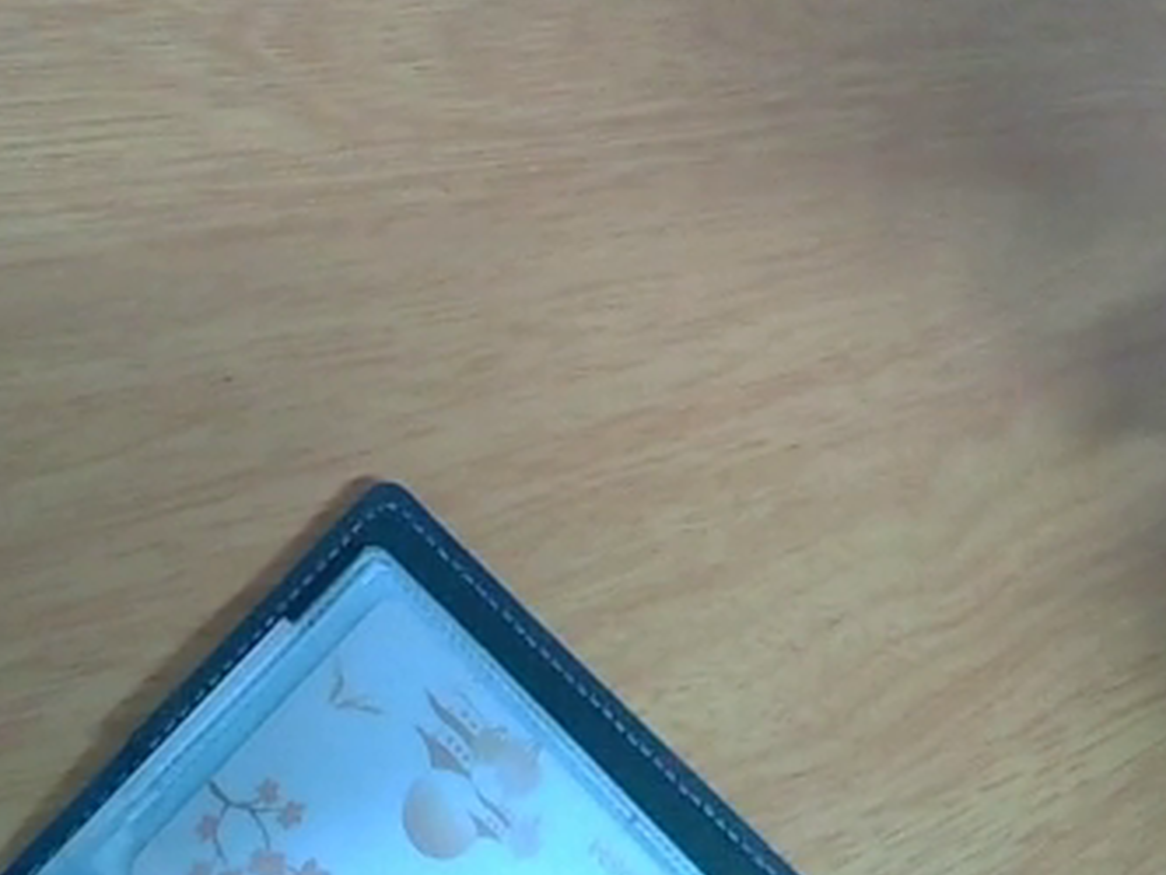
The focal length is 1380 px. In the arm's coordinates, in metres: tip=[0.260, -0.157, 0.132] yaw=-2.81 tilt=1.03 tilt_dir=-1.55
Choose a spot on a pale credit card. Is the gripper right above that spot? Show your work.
Pale credit card: pixel (404, 873)
Where the gripper would land: (207, 864)
Error right in the image ≈ 0.029 m
Error up in the image ≈ 0.001 m
Image right, in the arm's axes = (cos(yaw), sin(yaw)) = (cos(-2.81), sin(-2.81)) = (-0.946, -0.326)
Image up, in the arm's axes = (-sin(yaw), cos(yaw)) = (0.326, -0.946)
Move = error right × image right + error up × image up = 0.029 × (-0.946, -0.326) + 0.001 × (0.326, -0.946) = (-0.027, -0.010) m
Target = tip + move = (0.260, -0.157) + (-0.027, -0.010) = (0.233, -0.167) m
Length of the move = √((-0.027)² + (-0.010)²) = 0.029 m
Lined up (within 0.02 m)? 0.029 ≥ 0.02, so no
